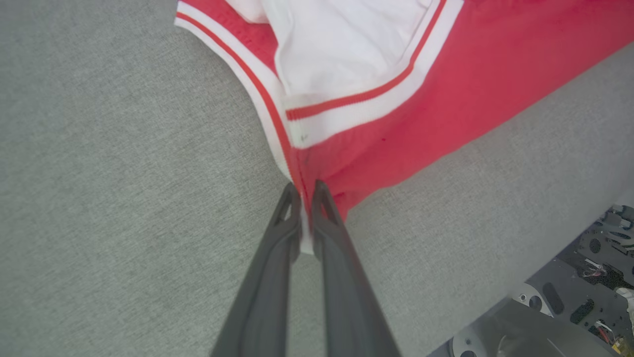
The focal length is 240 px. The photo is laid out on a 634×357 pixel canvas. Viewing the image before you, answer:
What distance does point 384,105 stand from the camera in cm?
15.6

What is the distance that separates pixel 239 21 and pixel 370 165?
0.424 ft

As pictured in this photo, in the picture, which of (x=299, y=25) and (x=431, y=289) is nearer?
(x=299, y=25)

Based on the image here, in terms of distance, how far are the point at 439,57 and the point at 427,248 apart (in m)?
0.13

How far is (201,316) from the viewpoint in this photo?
149 mm

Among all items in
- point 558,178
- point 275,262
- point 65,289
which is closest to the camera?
point 275,262

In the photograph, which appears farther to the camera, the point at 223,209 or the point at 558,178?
the point at 558,178

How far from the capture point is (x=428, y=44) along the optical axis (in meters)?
0.17

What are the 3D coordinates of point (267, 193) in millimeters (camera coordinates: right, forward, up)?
(-32, 156, -15)

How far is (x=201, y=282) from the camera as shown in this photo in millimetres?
150

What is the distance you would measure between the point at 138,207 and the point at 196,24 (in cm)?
12.4

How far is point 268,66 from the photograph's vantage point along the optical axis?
0.504 ft

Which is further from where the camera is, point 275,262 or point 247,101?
point 247,101

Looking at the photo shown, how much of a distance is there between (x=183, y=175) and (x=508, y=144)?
0.23m

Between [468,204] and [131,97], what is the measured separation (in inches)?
9.62

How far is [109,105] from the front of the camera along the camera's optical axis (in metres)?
0.15

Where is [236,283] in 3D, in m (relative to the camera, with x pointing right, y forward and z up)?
(-0.051, 0.152, -0.072)

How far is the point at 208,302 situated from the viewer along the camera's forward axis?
150 millimetres

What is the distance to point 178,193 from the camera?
152 millimetres

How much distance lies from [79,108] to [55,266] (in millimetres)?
104

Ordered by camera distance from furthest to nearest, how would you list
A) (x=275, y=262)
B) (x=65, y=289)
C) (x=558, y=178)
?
(x=558, y=178) > (x=65, y=289) > (x=275, y=262)

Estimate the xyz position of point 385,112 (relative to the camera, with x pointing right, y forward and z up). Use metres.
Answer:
(0.045, 0.157, 0.037)

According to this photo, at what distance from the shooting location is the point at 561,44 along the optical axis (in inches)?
7.00
